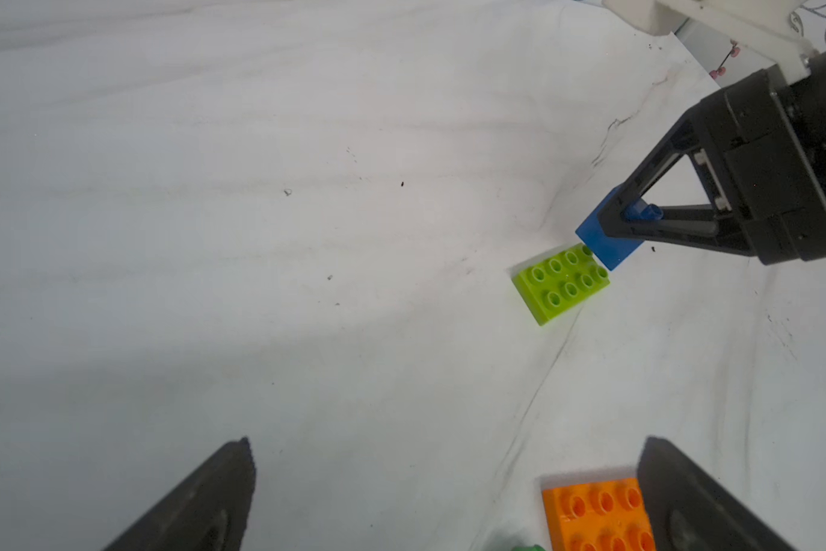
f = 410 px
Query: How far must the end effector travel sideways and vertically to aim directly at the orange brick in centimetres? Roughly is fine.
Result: 7cm to the right, then 10cm down.
